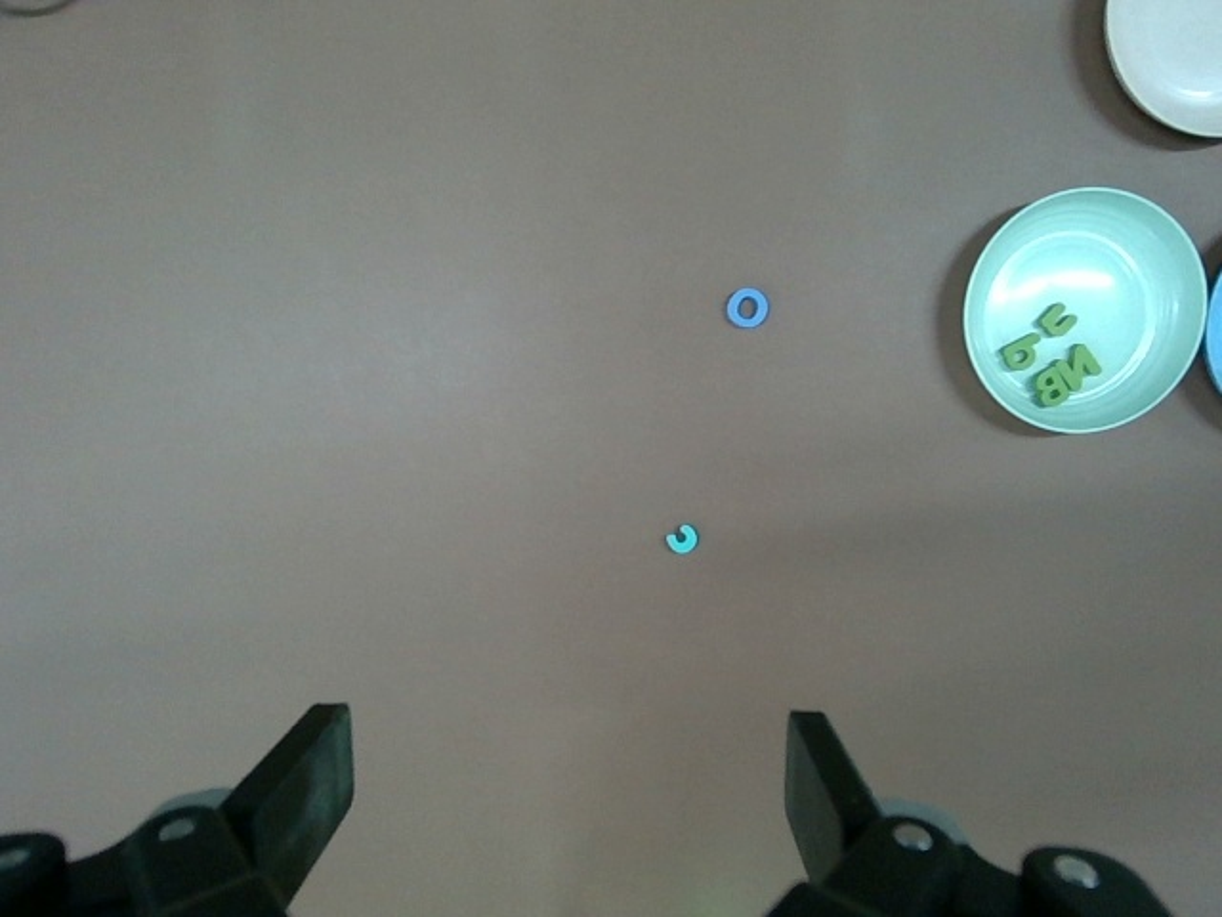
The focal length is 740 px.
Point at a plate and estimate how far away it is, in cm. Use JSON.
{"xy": [1083, 306], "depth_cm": 61.8}
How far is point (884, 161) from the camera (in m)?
0.61
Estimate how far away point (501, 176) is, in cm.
61.7
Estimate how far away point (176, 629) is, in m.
0.66
